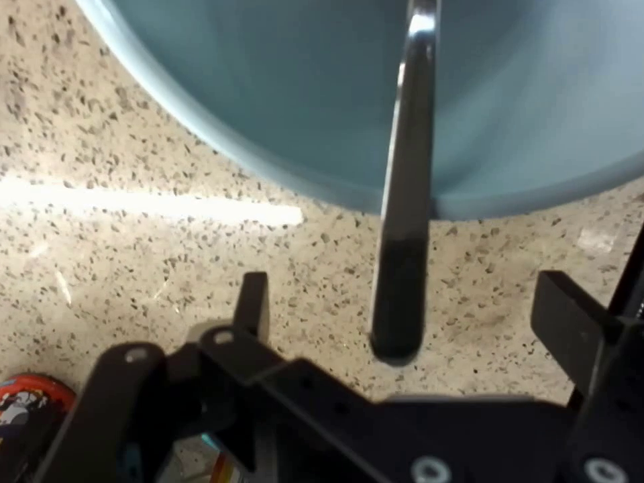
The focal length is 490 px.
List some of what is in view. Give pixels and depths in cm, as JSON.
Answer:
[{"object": "light blue bowl", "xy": [283, 101], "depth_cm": 14.4}, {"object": "metal spoon", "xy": [410, 167], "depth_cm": 12.1}]

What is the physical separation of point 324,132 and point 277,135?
0.02m

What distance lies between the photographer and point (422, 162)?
12.1 centimetres

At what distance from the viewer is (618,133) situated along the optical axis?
0.12 m

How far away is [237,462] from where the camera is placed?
107mm

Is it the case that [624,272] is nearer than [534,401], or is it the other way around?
[534,401]

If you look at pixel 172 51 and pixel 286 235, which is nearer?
pixel 172 51

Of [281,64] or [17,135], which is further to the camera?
[17,135]

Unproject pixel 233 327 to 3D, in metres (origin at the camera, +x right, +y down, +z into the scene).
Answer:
(-0.022, 0.021, 0.120)

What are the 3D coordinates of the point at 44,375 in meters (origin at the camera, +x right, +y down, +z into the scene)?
(-0.155, 0.075, 0.271)

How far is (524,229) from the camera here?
8.44 inches

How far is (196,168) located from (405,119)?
0.381 ft

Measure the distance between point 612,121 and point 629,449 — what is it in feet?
0.26

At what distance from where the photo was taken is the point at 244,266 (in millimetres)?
232

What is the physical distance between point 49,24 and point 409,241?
0.533 ft

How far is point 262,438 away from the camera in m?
0.10

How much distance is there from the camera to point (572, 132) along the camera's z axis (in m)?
0.12

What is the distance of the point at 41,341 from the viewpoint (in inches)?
10.27
